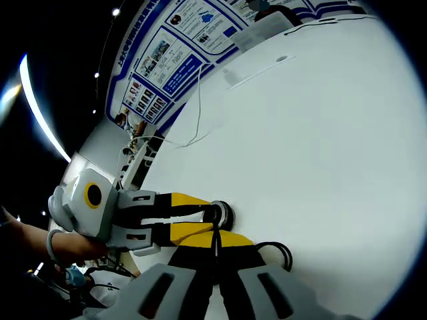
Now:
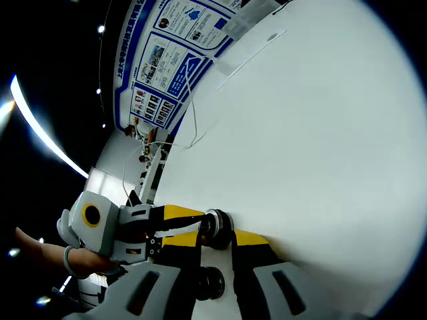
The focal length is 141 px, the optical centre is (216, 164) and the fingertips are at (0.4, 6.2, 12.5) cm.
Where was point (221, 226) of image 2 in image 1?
[226, 217]
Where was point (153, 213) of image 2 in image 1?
[158, 199]
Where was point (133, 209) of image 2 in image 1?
[135, 194]
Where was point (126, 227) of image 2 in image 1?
[126, 212]
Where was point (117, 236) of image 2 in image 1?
[114, 220]
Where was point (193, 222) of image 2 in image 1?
[198, 210]
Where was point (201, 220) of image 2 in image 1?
[204, 209]
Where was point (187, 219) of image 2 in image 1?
[194, 207]
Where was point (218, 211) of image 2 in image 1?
[223, 203]
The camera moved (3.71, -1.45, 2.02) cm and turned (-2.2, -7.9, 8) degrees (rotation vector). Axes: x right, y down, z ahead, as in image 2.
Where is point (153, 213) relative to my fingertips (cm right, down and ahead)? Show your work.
In image 1: (158, 199)
Lens distortion: too large to triangulate
Depth by eye: about 14.6 cm
Right of the camera: about -7.3 cm
Down from the camera: about 5.7 cm
From the fingertips = (right, down, depth) - fingertips = (-7.3, 5.7, 14.6) - (0.4, 6.2, 12.5) = (-7.7, -0.5, 2.1) cm
If I closed now, would that point be between the fingertips? no
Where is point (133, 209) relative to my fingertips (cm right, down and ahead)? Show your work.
In image 1: (135, 194)
Lens distortion: too large to triangulate
Depth by eye: about 15.5 cm
Right of the camera: about -10.7 cm
Down from the camera: about 5.9 cm
From the fingertips = (right, down, depth) - fingertips = (-10.7, 5.9, 15.5) - (0.4, 6.2, 12.5) = (-11.1, -0.3, 3.0) cm
If I closed now, would that point be between the fingertips? no
